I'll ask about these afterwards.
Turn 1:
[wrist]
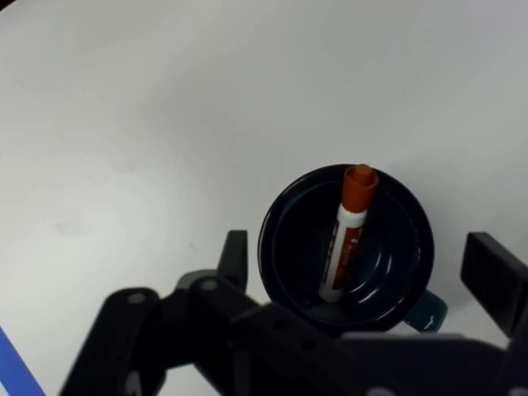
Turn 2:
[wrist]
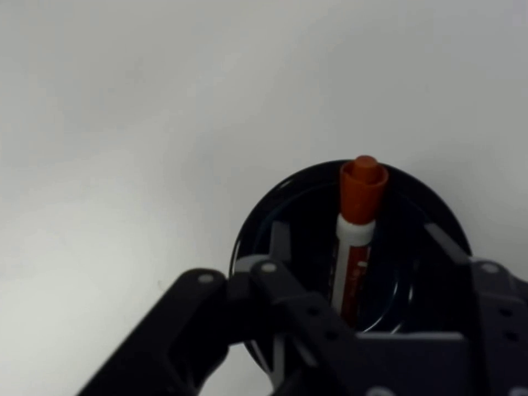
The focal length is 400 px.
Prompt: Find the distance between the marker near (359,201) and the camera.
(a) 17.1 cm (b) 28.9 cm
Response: (a)

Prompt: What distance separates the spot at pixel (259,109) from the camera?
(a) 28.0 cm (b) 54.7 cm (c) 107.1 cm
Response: (a)

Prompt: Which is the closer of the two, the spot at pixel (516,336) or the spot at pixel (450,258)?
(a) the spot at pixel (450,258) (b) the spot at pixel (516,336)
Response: (b)

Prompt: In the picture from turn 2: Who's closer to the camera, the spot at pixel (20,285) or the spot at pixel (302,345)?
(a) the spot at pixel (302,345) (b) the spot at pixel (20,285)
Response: (a)

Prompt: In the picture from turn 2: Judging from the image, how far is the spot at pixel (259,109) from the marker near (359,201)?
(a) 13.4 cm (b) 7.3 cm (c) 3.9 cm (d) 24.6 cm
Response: (a)

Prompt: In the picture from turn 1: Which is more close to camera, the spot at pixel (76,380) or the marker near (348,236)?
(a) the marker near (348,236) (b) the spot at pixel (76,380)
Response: (b)

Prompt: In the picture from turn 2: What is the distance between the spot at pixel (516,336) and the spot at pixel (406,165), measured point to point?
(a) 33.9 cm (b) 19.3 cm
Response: (b)

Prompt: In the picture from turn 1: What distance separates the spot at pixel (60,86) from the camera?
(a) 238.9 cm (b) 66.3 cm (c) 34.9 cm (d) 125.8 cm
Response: (c)

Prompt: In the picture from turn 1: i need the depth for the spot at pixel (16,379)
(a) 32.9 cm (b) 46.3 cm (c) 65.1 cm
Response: (a)

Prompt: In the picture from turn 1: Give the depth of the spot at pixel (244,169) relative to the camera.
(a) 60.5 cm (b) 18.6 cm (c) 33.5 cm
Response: (c)

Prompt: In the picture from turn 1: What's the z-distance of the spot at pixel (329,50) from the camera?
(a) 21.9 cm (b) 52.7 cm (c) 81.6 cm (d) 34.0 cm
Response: (d)

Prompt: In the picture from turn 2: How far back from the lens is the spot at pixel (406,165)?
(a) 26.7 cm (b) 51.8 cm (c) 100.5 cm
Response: (a)

